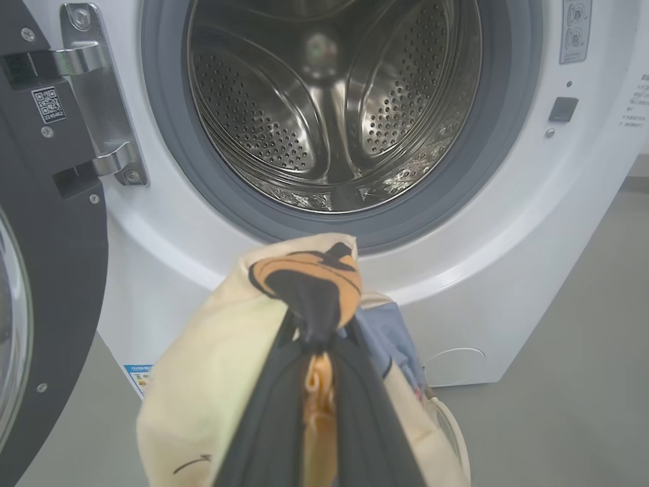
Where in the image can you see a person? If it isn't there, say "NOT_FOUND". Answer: NOT_FOUND
Pick the nearer of the surface at (x=147, y=55) and the surface at (x=13, y=163). Answer: That's the surface at (x=13, y=163).
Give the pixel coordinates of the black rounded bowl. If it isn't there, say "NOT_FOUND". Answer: NOT_FOUND
